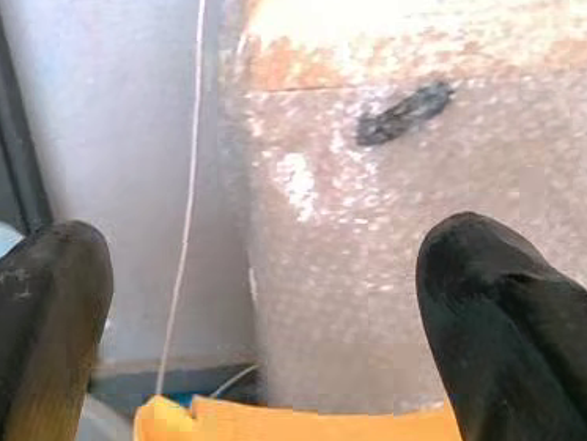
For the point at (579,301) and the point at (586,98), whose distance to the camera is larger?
the point at (586,98)
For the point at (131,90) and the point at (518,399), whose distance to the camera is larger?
the point at (131,90)
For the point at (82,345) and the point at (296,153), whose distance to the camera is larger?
the point at (296,153)
